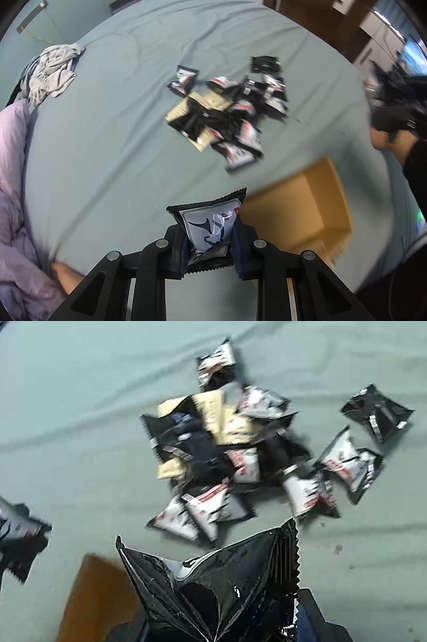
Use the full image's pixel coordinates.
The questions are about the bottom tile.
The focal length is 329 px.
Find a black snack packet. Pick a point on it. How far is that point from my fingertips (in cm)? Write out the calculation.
Where the fingertips would meet: pixel (229, 601), depth ≈ 12.9 cm
Black snack packet: pixel (218, 605), depth ≈ 9.8 cm
Forward = object depth − fingertip depth = 9.8 − 12.9 = -3.1 cm
Right of the fingertips ≈ -0.4 cm
Down from the fingertips ≈ -0.8 cm
Distance = √(forward² + right² + down²) = √((-3.1)² + (-0.4)² + (-0.8)²) = 3.2 cm
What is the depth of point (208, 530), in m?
0.29
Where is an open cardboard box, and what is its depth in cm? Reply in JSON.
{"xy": [101, 605], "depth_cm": 28.5}
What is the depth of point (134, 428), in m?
0.36
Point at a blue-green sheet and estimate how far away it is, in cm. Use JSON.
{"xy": [412, 330], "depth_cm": 30.9}
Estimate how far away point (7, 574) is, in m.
0.35
